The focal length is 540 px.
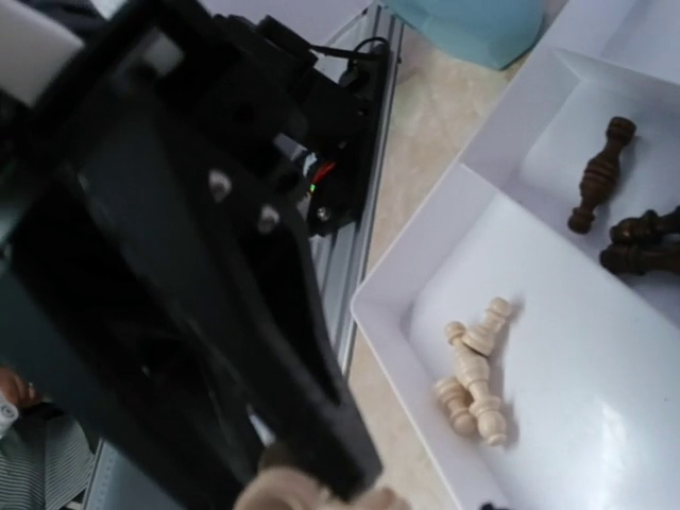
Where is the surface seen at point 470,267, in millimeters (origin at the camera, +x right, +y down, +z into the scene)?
(74, 7, 294)

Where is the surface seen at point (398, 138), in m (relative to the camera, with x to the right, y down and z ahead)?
(0.051, -0.092, 0.423)

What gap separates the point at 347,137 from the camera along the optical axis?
461 mm

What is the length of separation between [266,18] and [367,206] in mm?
163

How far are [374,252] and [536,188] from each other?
137mm

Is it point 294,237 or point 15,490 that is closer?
point 294,237

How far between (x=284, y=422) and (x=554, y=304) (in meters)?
0.19

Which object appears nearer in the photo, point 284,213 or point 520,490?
point 284,213

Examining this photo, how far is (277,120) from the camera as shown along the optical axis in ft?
0.45

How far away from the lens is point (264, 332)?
0.09 metres

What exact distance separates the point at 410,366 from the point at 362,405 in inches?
2.11

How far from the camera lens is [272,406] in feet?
0.29

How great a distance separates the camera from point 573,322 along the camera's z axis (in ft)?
0.74

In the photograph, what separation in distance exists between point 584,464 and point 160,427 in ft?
0.56

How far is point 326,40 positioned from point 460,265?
1.521ft

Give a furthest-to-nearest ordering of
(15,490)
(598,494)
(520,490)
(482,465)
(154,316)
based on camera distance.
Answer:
(15,490) > (482,465) > (520,490) > (598,494) > (154,316)

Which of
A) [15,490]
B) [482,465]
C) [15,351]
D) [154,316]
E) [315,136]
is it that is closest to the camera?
[15,351]

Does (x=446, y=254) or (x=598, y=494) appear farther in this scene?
(x=446, y=254)

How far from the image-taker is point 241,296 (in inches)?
3.58

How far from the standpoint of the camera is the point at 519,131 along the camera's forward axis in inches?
11.26

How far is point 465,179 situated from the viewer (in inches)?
11.47

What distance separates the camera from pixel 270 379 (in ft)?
0.29

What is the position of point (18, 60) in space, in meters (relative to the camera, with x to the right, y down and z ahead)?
(-0.067, -0.041, 0.101)
